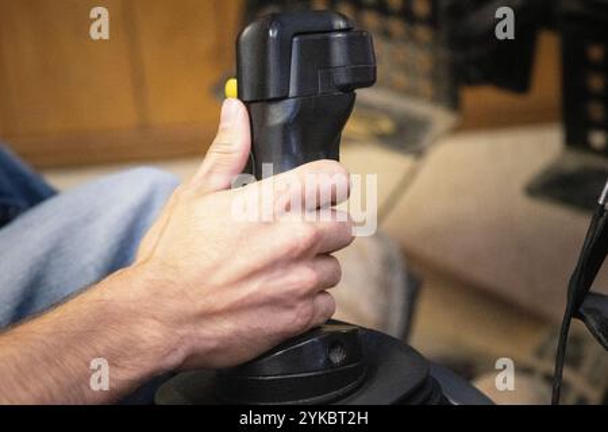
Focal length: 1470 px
3D distance between the surface at x=72, y=242 and the black joystick at x=288, y=138 - 27 centimeters
range to the black joystick at x=288, y=138 - 80 centimeters
the surface at x=72, y=242 compared to the surface at x=266, y=365, nearer - The surface at x=266, y=365
depth to the surface at x=192, y=216 - 80 centimeters
Distance (the surface at x=289, y=286, the surface at x=266, y=365) - 4 centimeters
sensor-to-surface at x=289, y=286 distance - 80 centimeters
